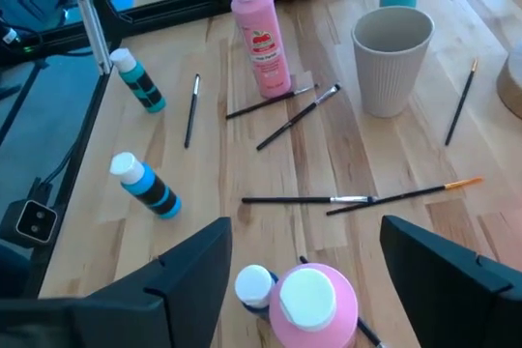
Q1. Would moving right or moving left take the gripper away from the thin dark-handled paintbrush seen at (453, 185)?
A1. left

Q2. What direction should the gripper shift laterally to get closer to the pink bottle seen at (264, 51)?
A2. left

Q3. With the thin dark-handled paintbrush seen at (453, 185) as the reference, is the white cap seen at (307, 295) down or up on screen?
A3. down

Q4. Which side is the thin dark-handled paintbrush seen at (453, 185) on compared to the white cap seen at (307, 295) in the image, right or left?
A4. right

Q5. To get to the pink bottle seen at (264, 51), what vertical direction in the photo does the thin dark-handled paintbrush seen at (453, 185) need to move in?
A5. up

